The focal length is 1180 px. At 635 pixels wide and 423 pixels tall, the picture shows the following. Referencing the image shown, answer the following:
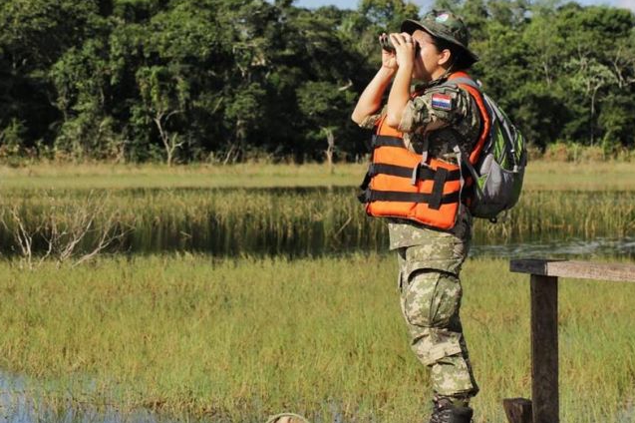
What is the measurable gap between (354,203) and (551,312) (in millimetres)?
20311

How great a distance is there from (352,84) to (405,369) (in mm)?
44555

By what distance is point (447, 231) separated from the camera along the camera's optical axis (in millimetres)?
4446

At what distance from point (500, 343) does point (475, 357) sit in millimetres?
479

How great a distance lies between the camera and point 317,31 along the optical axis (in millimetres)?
50189

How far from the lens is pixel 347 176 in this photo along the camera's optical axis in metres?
41.9

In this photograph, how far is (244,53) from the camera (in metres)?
47.1

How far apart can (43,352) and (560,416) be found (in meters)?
4.02

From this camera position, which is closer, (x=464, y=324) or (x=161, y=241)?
(x=464, y=324)

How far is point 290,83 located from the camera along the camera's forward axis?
49.2 meters

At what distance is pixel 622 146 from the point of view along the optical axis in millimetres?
53017

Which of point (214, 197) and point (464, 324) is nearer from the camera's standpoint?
point (464, 324)

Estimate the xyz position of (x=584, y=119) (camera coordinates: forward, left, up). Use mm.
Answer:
(52773, -11999, 4142)

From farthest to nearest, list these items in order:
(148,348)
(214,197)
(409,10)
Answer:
(409,10) → (214,197) → (148,348)

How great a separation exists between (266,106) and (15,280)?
3553 cm

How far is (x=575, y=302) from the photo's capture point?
11.4 metres

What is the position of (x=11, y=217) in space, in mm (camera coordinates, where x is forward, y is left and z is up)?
(21858, 5662, -120)

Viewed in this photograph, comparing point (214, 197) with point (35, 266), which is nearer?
point (35, 266)

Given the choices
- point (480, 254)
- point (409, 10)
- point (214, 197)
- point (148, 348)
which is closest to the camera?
point (148, 348)

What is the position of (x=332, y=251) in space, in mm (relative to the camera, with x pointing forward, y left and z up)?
(17321, -220, -594)

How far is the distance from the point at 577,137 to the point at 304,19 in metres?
13.7

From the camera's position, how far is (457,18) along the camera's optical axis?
15.3ft

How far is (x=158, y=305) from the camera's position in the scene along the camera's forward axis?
1096 centimetres
